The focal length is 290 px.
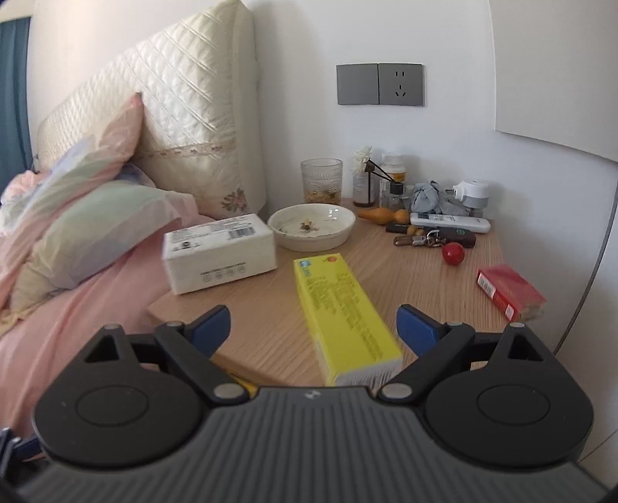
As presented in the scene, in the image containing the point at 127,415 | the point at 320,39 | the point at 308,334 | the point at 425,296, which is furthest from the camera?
the point at 320,39

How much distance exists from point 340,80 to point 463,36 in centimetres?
26.9

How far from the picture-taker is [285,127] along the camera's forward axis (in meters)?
0.618

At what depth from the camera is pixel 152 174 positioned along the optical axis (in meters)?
0.642

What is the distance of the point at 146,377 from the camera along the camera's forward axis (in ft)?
0.171

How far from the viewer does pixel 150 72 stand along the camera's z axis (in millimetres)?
545

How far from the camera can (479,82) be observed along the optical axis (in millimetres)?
411

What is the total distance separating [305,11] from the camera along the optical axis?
475 mm

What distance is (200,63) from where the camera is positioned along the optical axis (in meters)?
0.489

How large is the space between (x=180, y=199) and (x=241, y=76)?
291mm

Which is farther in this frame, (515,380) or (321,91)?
(321,91)

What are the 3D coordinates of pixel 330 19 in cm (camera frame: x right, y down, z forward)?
(3.3, -45.5, 46.6)

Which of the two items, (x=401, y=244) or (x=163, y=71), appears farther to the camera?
(x=163, y=71)

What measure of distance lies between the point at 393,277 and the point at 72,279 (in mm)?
508

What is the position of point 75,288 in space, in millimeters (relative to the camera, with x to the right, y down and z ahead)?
(-408, 84, 361)

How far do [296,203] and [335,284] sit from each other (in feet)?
1.453

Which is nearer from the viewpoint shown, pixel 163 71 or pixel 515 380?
pixel 515 380

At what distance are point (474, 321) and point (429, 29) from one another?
506 mm

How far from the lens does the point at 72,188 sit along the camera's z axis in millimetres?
432

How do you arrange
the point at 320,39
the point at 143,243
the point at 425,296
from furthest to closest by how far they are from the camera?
the point at 320,39, the point at 143,243, the point at 425,296

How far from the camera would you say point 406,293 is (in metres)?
0.313

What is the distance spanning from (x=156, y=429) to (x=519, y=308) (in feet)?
1.013

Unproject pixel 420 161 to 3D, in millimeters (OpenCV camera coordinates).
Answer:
(211, -156, 531)
